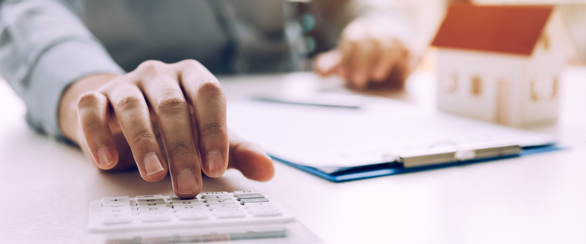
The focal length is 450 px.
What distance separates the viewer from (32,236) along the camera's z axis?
0.85ft

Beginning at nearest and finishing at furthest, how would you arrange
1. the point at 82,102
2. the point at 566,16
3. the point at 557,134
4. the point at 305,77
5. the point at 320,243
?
the point at 320,243 → the point at 82,102 → the point at 557,134 → the point at 305,77 → the point at 566,16

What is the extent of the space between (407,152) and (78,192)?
280 mm

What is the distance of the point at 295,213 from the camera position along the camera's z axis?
0.30m

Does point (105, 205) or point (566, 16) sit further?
point (566, 16)

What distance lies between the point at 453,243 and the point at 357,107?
49 cm

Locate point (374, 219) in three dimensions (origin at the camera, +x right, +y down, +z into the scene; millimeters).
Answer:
(52, 62, 287)

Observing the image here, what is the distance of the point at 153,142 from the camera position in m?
0.30

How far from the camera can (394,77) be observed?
1.06m

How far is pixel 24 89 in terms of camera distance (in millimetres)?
609

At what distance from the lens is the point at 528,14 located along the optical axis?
0.59 meters

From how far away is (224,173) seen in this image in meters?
0.39

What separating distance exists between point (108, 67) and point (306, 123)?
0.26 metres

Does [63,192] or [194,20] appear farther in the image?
[194,20]

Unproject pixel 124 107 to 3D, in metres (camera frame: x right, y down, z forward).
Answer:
(-0.12, -0.01, 0.33)

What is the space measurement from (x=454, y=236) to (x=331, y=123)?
1.23ft

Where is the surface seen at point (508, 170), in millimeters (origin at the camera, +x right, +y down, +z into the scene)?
(192, 43, 404)

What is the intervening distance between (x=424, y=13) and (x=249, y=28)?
2.45 m

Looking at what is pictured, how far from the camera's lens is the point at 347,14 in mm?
1535

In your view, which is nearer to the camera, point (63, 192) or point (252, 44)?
point (63, 192)

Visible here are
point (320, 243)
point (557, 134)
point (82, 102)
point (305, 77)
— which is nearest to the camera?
point (320, 243)

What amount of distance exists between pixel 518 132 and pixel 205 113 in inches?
15.9

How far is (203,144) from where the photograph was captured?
313 mm
